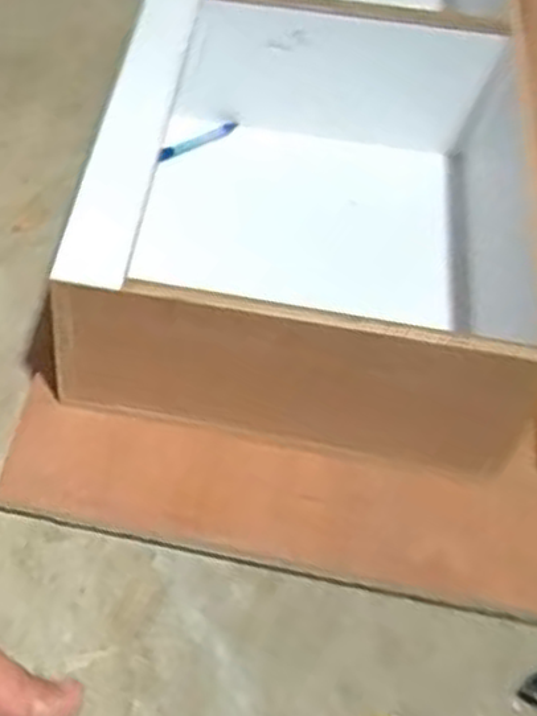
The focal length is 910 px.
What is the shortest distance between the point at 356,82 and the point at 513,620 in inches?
27.74

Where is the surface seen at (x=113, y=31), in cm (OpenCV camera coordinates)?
(-25.7, -54.7, 146.3)

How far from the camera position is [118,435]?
1.02 meters

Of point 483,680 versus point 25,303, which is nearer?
point 483,680

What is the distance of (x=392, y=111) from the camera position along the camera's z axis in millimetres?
1284

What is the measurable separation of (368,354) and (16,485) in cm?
41.5

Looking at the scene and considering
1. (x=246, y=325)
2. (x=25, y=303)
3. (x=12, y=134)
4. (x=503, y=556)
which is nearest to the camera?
(x=246, y=325)

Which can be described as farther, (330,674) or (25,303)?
(25,303)

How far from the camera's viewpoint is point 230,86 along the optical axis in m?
1.29

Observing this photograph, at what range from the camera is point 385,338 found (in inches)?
34.95

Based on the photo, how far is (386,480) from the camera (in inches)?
39.86

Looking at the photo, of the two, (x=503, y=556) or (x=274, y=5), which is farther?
(x=274, y=5)

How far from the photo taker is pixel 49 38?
4.923ft

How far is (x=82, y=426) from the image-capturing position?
1.03 metres

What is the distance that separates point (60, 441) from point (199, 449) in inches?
6.26

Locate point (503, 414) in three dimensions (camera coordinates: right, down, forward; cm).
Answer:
(22.0, 5.1, 92.6)

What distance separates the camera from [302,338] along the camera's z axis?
90.7 cm

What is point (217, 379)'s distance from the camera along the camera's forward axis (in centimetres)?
96.2

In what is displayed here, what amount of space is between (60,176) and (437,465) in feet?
2.22

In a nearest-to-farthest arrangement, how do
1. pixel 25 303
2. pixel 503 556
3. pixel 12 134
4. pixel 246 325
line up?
1. pixel 246 325
2. pixel 503 556
3. pixel 25 303
4. pixel 12 134

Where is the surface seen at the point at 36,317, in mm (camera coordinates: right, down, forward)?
(-301, -52, 1155)

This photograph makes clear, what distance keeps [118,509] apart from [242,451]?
151 millimetres

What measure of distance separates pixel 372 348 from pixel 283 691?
1.131ft
